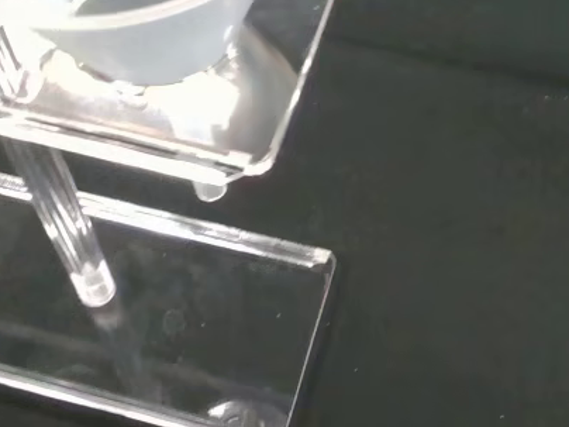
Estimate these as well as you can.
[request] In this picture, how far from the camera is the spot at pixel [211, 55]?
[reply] 0.214 m.
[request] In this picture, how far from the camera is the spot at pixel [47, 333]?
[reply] 0.383 m.
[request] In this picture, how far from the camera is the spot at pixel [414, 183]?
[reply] 0.427 m.
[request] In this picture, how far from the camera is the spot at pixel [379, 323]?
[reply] 0.385 m.
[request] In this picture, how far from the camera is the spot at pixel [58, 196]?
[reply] 0.322 m.
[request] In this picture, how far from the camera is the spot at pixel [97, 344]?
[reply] 0.380 m.
